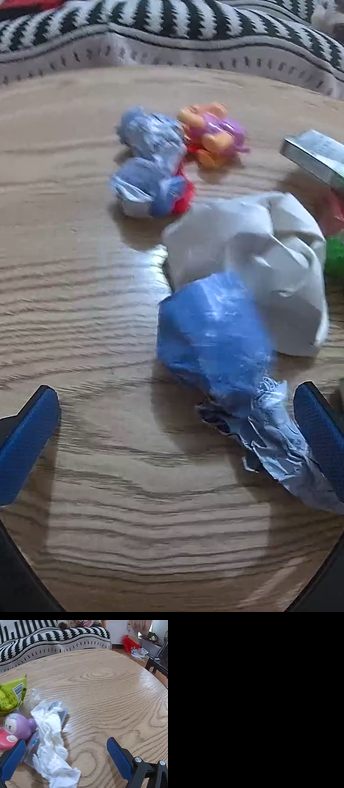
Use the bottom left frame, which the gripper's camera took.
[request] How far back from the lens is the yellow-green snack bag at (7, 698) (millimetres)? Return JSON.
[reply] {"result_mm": 118}
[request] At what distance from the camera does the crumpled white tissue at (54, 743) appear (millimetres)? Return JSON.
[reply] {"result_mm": 106}
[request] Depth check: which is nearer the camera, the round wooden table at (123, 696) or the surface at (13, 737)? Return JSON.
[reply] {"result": "surface at (13, 737)"}
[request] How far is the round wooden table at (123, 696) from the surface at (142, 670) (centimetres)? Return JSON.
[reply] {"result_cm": 17.8}
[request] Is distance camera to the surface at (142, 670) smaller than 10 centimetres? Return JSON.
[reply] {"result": false}
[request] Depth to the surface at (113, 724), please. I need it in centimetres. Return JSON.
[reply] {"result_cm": 15.9}
